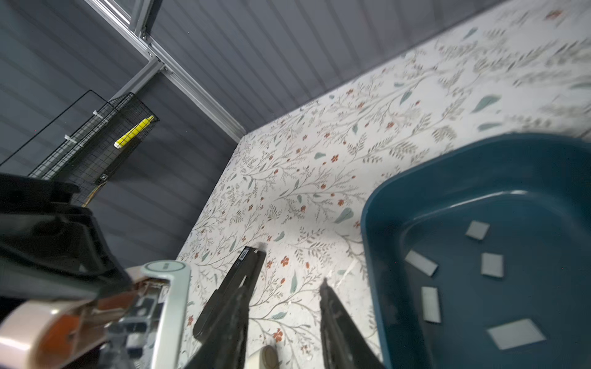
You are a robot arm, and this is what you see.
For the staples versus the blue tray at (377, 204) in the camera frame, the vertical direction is down.
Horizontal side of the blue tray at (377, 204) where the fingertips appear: left
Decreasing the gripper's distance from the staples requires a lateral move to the right.
